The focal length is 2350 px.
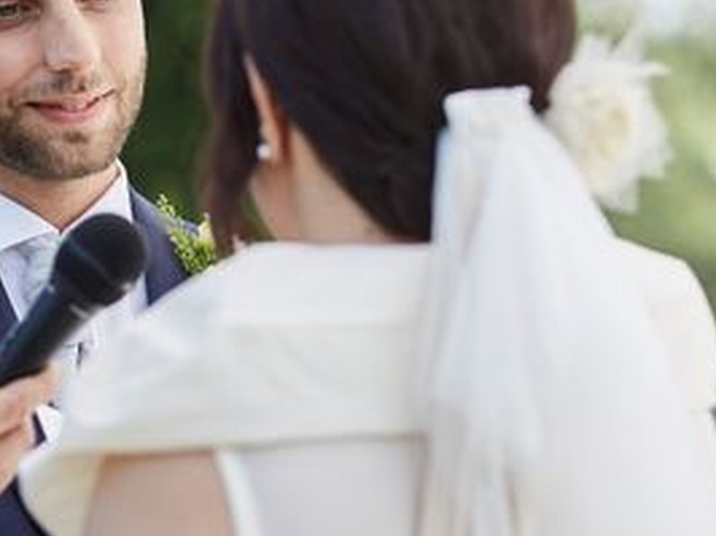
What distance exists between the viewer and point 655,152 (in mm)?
2370

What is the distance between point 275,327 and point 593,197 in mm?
373

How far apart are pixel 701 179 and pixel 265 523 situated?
17346 mm

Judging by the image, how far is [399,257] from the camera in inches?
87.4

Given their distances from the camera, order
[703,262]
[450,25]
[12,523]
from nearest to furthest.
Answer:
[450,25]
[12,523]
[703,262]

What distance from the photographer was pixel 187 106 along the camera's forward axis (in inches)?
289

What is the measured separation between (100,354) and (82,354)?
0.77m

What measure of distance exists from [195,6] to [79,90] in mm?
5781

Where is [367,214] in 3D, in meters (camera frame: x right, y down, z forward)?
(0.01, -0.05, 2.26)

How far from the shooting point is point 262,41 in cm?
225

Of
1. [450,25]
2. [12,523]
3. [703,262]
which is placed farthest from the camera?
[703,262]

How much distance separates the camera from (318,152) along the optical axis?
224cm

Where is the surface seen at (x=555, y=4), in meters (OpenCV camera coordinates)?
(0.19, -0.26, 2.28)

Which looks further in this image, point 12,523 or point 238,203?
point 12,523

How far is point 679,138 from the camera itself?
18518 millimetres

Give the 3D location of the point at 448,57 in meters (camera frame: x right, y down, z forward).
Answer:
(0.09, -0.20, 2.21)

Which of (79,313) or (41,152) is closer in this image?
(79,313)

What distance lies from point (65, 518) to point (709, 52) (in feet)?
67.6

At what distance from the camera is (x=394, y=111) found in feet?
7.27

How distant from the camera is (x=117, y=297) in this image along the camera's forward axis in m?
2.34

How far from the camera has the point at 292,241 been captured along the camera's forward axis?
231 centimetres

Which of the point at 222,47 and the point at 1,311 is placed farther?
the point at 1,311

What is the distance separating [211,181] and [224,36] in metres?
0.14
